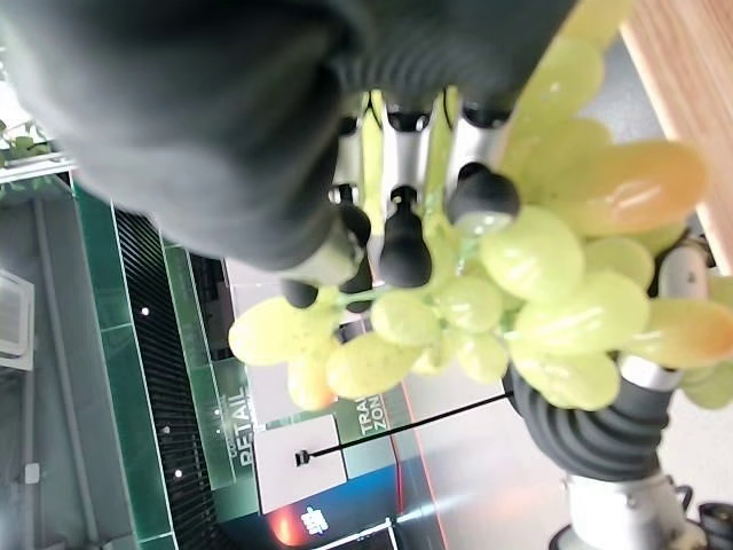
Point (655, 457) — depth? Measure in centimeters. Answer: 20.1
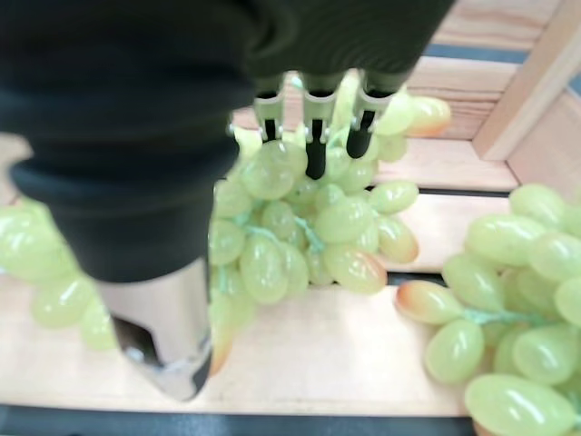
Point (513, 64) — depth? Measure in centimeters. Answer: 21.1
